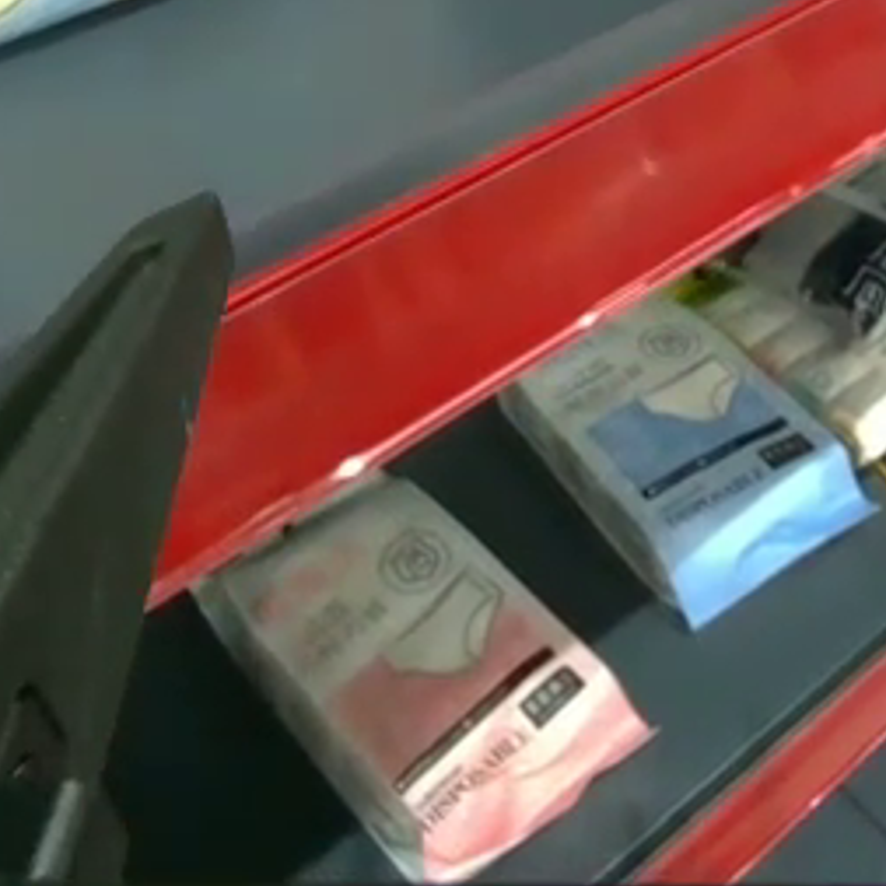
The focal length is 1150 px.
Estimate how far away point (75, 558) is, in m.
0.091
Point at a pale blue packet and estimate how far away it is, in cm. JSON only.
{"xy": [705, 471], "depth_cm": 59.7}
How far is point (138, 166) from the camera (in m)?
0.206
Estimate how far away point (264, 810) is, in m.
0.534
